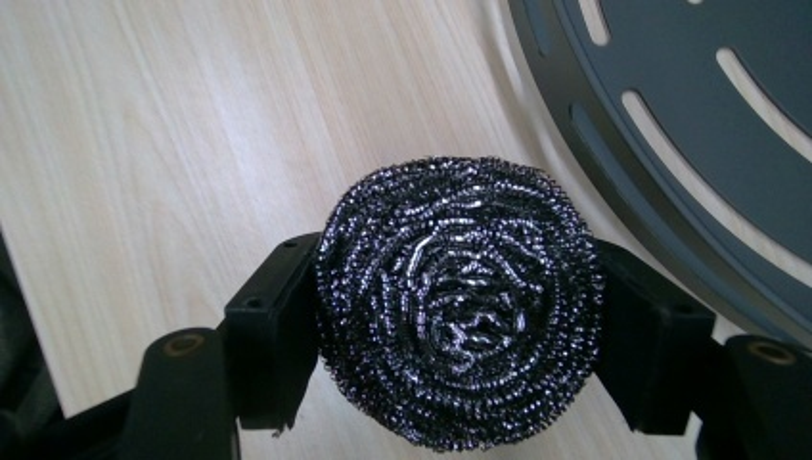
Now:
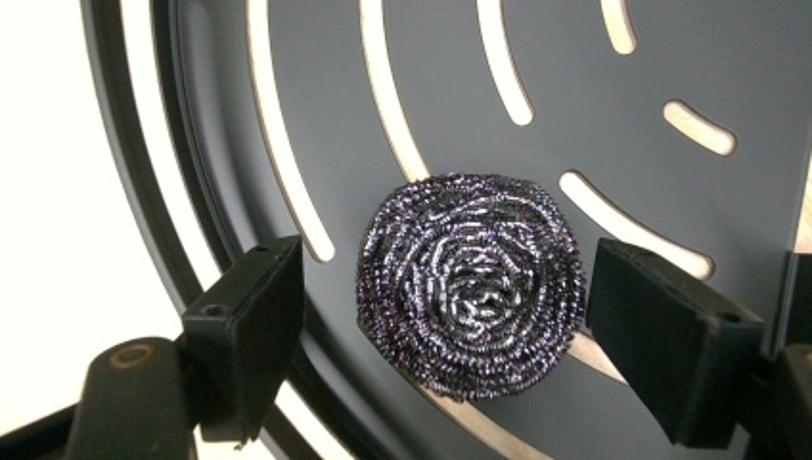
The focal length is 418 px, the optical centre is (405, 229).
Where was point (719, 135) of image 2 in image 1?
out of view
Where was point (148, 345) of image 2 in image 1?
on the gripper
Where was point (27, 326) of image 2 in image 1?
[316, 60]
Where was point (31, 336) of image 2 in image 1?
[318, 68]
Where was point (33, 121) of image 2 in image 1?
out of view
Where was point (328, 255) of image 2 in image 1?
[602, 40]
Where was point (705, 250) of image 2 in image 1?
out of view
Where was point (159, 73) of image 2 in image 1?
out of view
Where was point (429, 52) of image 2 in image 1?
out of view
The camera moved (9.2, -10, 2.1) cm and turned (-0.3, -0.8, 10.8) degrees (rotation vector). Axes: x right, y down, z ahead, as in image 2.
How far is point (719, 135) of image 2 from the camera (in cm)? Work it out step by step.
Same point in image 1: out of view, so can't triangulate
Estimated depth ≈ 13.7 cm
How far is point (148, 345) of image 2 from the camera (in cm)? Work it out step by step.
Same point in image 1: it moves with the camera, so can't triangulate
Estimated depth ≈ 6.5 cm
